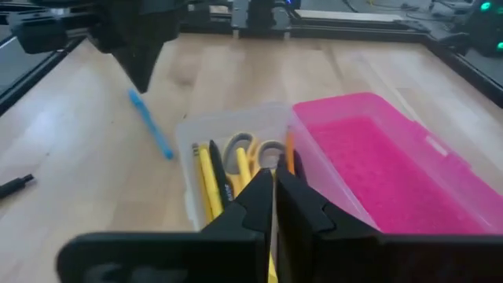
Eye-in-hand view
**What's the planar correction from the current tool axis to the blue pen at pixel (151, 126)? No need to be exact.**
13 centimeters left, 4 centimeters down

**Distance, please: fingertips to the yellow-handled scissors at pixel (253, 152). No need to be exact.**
17 centimeters

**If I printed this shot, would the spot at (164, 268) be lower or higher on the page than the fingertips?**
lower

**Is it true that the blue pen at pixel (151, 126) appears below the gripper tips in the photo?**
no

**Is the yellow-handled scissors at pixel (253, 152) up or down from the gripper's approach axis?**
down

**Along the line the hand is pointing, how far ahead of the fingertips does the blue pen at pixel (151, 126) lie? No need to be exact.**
21 centimeters

